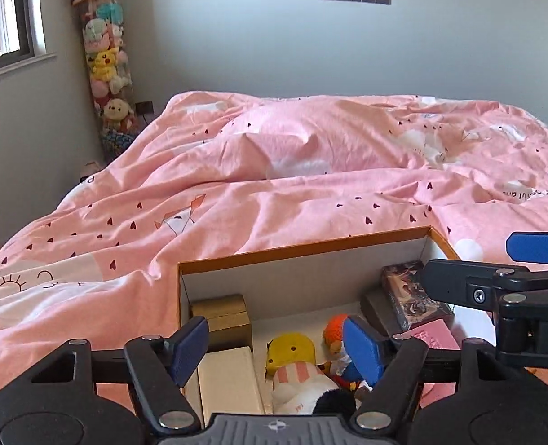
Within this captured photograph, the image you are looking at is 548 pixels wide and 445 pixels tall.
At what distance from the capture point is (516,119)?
1063mm

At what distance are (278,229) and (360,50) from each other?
1.803m

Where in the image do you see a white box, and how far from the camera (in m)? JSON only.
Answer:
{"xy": [227, 381], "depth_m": 0.314}

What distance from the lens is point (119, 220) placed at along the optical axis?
56.2 centimetres

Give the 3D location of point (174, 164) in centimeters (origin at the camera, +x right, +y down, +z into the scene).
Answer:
(-21.0, -12.5, 68.6)

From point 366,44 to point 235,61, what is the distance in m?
0.821

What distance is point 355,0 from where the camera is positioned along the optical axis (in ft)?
5.452

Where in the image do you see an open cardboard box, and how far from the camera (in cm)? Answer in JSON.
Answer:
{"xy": [306, 252], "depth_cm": 35.8}

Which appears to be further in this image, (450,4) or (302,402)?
(450,4)

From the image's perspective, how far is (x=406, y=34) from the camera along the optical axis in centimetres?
175.1

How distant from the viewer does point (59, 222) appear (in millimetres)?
512

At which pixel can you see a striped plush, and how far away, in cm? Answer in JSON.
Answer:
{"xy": [298, 384], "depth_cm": 27.4}

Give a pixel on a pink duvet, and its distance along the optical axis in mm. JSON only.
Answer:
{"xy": [229, 193], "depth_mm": 610}

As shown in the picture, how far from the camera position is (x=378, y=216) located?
50.3 cm

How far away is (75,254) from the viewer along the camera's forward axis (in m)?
0.461

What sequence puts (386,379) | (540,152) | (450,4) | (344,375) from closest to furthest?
1. (386,379)
2. (344,375)
3. (540,152)
4. (450,4)

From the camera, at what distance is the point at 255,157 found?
0.708 meters

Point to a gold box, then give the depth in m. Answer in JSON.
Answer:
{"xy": [226, 317], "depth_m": 0.344}

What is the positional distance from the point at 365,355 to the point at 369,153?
2.089ft

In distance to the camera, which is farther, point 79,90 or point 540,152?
point 79,90

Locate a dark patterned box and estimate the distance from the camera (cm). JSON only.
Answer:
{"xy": [409, 297], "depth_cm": 36.2}

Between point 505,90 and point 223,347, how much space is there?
2533 mm

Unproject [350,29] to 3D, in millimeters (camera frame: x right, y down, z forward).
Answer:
(459, -1185, 1774)
